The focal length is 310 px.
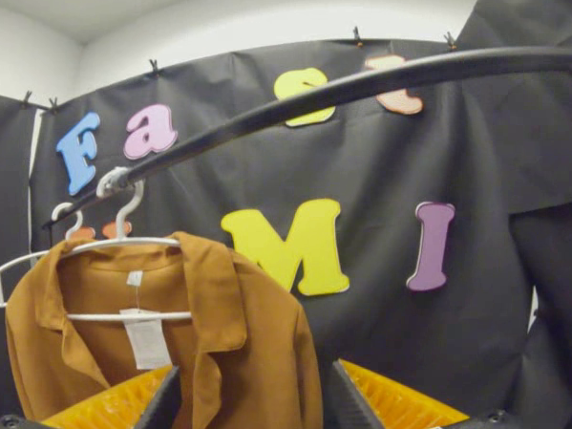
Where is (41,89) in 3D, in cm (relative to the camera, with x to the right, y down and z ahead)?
(-135.2, -89.2, 119.5)

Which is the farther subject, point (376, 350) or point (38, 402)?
point (376, 350)

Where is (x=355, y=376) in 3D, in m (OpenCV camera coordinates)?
(0.034, 0.082, 0.119)

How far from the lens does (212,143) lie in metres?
0.223

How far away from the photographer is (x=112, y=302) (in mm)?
291

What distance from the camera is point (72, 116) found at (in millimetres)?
883

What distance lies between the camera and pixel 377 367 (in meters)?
0.807

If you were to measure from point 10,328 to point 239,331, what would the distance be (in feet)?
0.944

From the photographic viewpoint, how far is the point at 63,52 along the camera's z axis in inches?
52.57

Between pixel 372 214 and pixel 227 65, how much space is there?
2.512 feet

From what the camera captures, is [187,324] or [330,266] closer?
[187,324]

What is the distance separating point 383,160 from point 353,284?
42.7cm

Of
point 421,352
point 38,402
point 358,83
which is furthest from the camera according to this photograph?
point 421,352

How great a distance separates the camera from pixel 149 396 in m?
0.098

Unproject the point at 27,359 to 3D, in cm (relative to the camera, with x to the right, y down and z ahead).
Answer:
(-29.4, 18.1, 21.5)

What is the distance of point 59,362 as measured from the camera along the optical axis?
0.240 meters

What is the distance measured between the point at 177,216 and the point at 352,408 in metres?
0.851

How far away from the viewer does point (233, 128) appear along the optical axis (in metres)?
0.207

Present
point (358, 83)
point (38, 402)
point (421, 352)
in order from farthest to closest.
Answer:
1. point (421, 352)
2. point (38, 402)
3. point (358, 83)

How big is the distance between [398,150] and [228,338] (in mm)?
826

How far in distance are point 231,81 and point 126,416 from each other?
3.537 feet

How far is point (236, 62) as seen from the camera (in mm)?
971

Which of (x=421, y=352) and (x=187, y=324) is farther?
(x=421, y=352)
